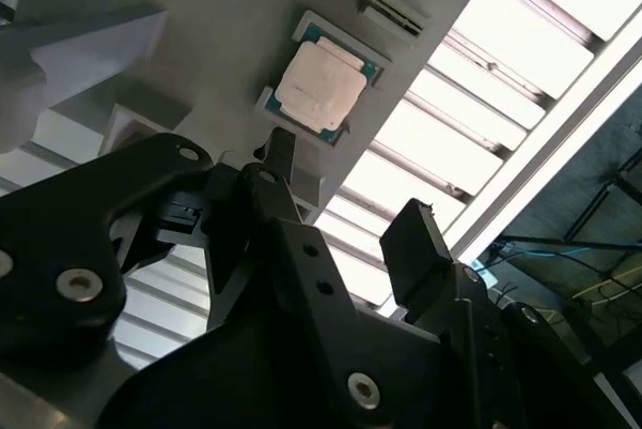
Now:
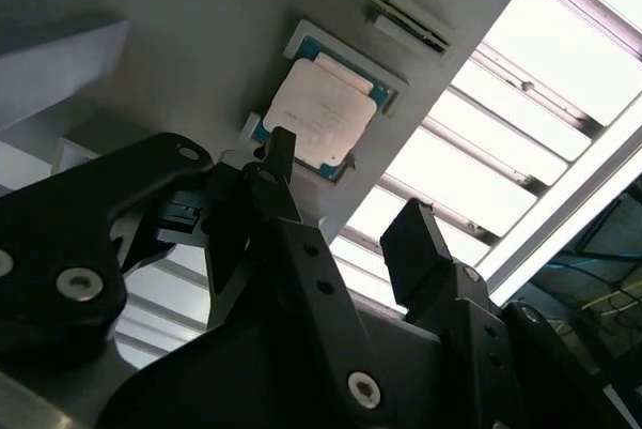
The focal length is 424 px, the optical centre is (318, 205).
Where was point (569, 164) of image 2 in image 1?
[528, 132]
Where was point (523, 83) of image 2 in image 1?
[489, 64]
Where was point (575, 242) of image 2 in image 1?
[564, 231]
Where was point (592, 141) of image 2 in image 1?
[546, 112]
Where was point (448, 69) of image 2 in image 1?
[423, 49]
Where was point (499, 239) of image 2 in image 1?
[472, 197]
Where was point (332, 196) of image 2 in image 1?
[331, 157]
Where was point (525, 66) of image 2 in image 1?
[489, 50]
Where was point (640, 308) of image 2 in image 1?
[631, 297]
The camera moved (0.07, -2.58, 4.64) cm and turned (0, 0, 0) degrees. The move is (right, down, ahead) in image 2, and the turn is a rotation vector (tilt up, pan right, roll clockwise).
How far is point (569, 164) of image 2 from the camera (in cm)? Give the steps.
Same point in image 1: (528, 132)
Lens distortion: small
With the camera's turn undone = (528, 132) rotated by (0, 0, 0) degrees = (528, 132)
Shift in x = 528 - 569 = -41 px
Pixels from centre = 528 - 318 = 210 px
Depth = (focal length * move right - pixels from centre * move ahead) / shift = (424 * 0.07 - 210 * 4.64) / (-41) = (29.68 - 974.4) / (-41) = -944.72 / (-41) = 23.0 cm
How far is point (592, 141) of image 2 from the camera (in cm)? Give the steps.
Same point in image 1: (546, 112)
Lens distortion: small
With the camera's turn undone = (546, 112) rotated by (0, 0, 0) degrees = (546, 112)
Shift in x = 546 - 592 = -46 px
Pixels from centre = 546 - 318 = 228 px
Depth = (focal length * move right - pixels from centre * move ahead) / shift = (424 * 0.07 - 228 * 4.64) / (-46) = (29.68 - 1057.92) / (-46) = -1028.24 / (-46) = 22.4 cm
